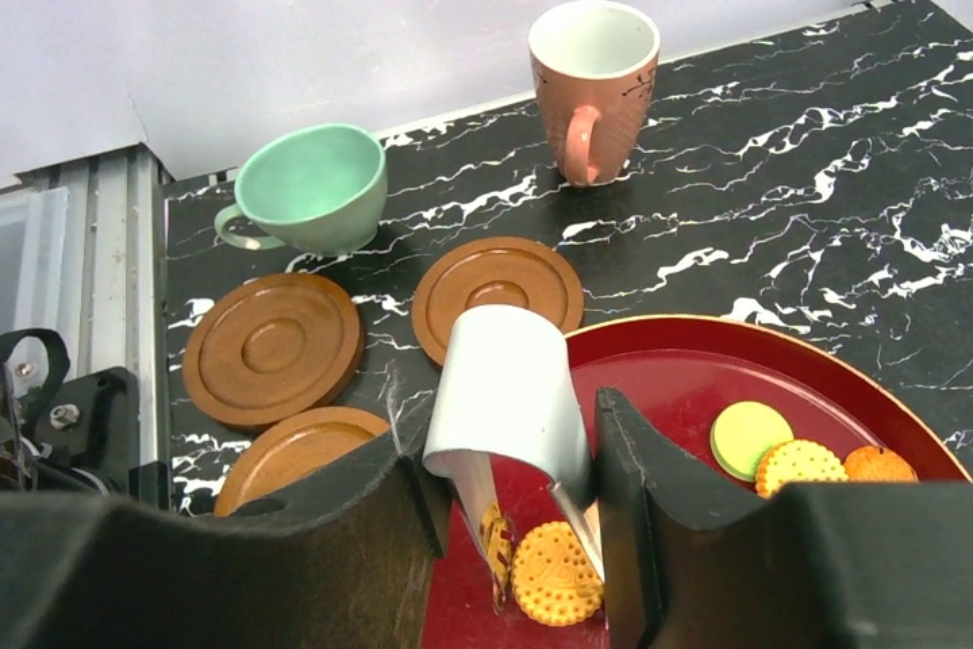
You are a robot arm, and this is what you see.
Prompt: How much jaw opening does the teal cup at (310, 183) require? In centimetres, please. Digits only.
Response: 9.5

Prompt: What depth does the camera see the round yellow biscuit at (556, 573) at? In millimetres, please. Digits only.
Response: 285

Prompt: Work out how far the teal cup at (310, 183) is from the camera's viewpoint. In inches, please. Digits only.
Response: 16.0

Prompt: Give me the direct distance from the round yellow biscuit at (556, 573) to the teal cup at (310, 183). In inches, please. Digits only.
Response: 12.0

